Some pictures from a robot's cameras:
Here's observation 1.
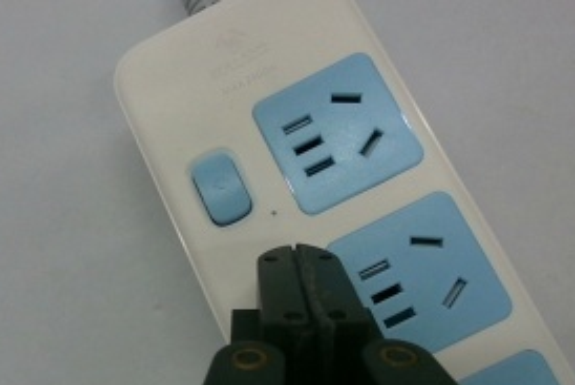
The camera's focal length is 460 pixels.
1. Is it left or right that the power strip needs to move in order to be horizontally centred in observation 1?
Right
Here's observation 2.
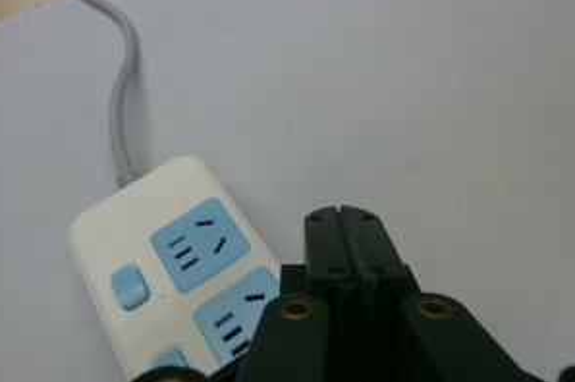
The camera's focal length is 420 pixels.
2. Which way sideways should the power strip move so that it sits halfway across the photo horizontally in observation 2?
Right
